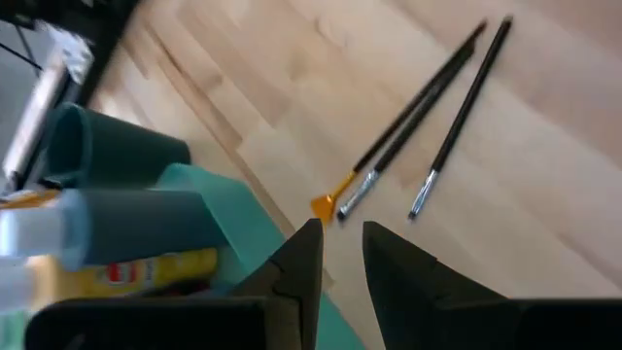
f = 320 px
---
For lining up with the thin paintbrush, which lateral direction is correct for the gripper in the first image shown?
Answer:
right
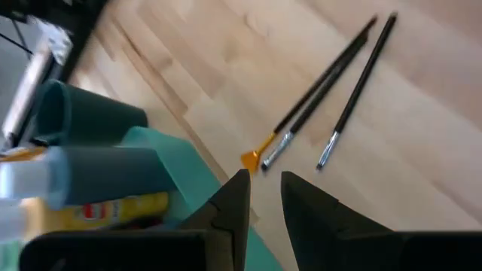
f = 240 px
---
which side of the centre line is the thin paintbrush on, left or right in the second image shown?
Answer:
right
